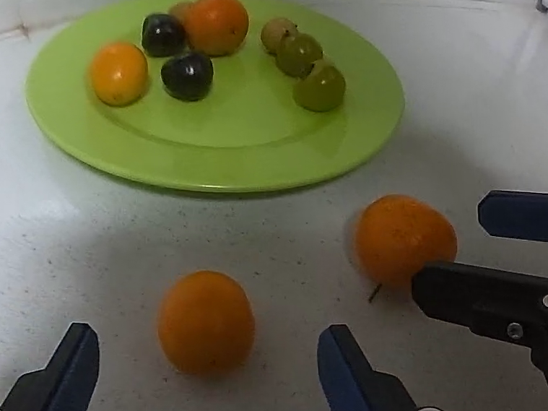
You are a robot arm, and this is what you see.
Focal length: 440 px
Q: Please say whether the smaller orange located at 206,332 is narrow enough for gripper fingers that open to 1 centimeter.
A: no
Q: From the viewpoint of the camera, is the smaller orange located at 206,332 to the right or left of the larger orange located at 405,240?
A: left
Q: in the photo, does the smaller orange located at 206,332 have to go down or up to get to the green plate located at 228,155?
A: up
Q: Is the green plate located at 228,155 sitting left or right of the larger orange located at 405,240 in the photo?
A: left
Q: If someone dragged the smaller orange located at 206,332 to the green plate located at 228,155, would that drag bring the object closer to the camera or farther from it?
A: farther
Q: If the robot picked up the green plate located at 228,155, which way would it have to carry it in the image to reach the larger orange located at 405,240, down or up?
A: down
